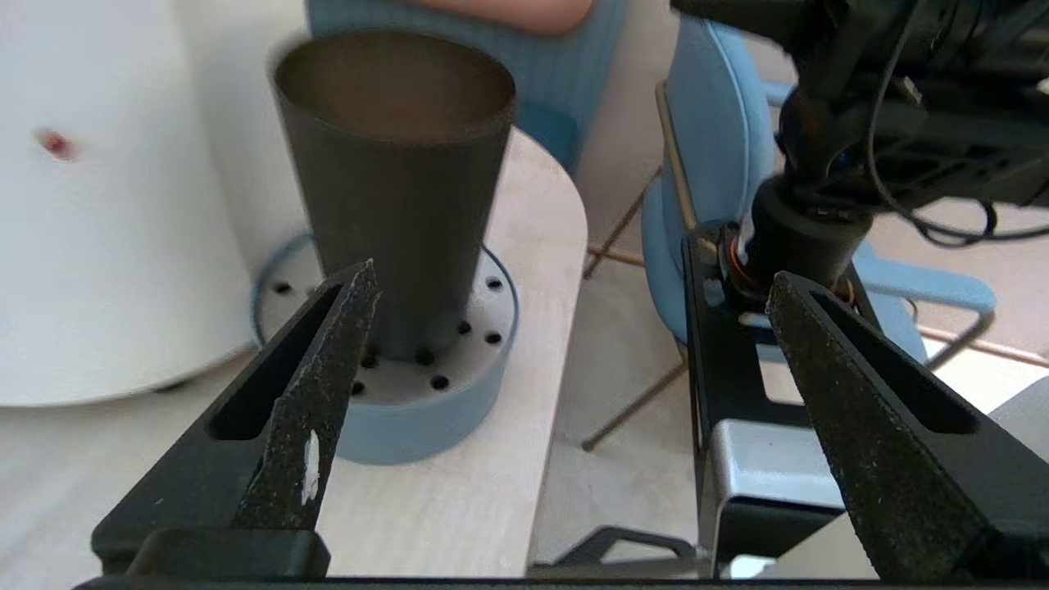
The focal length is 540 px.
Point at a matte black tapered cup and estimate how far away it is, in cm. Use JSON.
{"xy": [395, 97], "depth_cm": 20.5}
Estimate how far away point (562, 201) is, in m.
0.413
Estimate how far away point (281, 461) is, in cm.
8.0
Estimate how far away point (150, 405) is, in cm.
24.6
